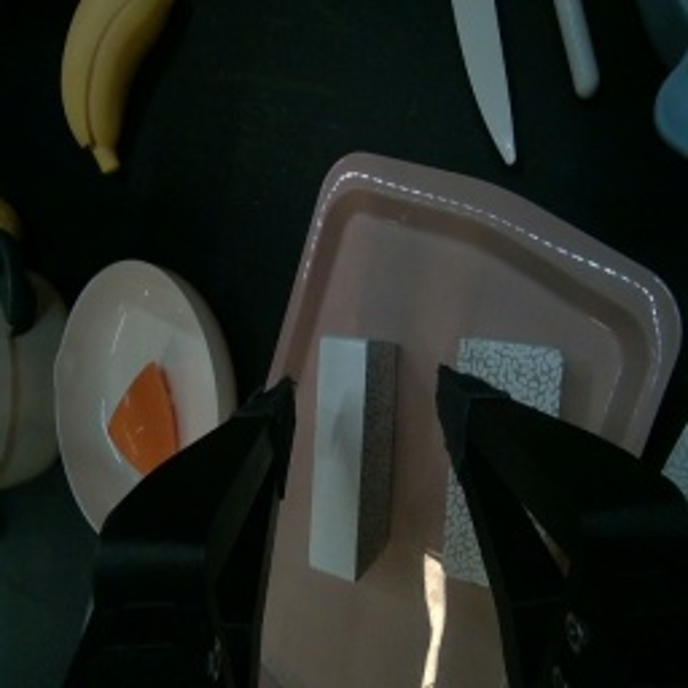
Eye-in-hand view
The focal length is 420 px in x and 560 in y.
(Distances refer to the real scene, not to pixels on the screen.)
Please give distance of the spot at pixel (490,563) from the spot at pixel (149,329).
20.3 centimetres
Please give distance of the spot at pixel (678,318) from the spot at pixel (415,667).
14.9 centimetres
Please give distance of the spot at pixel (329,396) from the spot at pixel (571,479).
9.9 centimetres
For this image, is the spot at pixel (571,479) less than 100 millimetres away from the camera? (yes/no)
yes
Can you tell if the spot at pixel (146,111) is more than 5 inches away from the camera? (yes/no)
yes
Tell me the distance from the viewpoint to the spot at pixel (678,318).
14.4 centimetres
